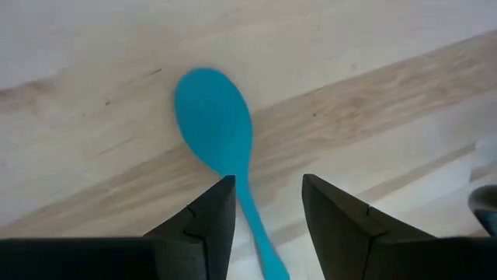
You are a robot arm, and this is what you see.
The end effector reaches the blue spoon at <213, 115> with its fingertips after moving 3.1 cm to the left, 2.2 cm up and 4.0 cm forward.
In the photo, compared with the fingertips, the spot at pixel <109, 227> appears lower.
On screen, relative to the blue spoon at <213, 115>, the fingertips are lower.
